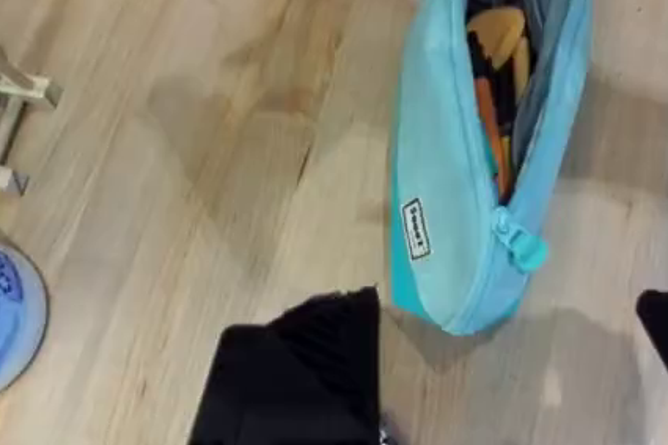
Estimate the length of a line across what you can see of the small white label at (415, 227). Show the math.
Physical size ≈ 3.2 cm
Endpoints: (410, 201), (421, 257)
Apparent size = sqrt((421 - 410)^2 + (257 - 201)^2) = 57 px
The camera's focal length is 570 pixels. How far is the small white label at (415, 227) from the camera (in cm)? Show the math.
Depth = focal length * physical size / apparent size = 570 * 3.2 / 57 = 32.0 cm
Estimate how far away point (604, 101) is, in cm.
37.7
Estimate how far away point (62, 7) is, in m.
0.426
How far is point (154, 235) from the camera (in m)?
0.381
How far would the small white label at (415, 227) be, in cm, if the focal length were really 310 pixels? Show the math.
Depth = focal length * physical size / apparent size = 310 * 3.2 / 57 = 17.4 cm
